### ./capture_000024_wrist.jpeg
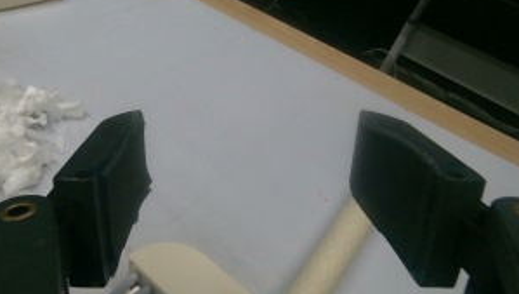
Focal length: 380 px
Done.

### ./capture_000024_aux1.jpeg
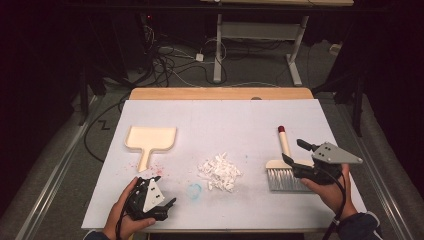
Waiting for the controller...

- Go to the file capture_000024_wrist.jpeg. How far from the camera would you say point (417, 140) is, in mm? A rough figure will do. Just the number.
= 86
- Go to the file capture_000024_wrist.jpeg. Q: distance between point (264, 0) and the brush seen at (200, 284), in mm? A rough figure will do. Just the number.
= 1886
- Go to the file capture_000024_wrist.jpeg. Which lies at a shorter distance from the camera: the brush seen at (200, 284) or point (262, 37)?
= brush seen at (200, 284)
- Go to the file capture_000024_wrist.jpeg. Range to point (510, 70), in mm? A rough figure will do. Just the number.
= 1474
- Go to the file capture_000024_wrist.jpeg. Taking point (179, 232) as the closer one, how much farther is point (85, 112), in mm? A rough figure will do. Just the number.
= 50
